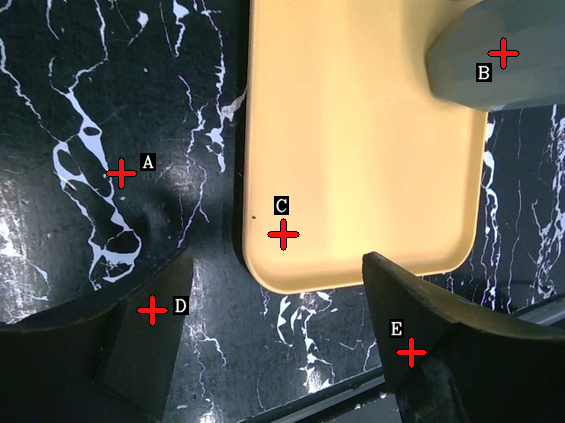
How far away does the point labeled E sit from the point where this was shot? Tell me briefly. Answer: Close to 9.6 cm.
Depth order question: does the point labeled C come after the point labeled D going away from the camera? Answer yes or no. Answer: Yes.
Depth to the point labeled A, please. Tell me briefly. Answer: About 18.5 cm from the camera.
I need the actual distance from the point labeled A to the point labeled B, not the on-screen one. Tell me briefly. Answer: 23.7 cm
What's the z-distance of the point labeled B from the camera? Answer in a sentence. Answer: The point labeled B sits about 20.8 cm away.
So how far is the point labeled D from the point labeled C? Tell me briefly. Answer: About 13.9 cm.
